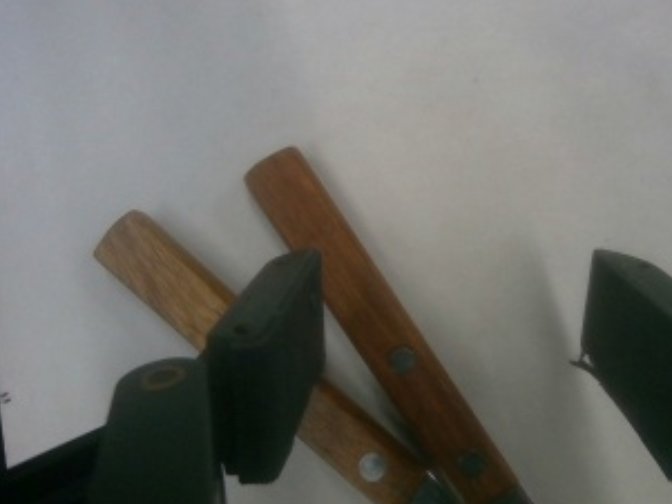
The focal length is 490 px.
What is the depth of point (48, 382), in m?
0.13
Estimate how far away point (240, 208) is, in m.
0.13
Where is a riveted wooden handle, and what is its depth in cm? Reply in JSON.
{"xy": [286, 188], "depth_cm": 12.2}
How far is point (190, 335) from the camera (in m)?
0.12
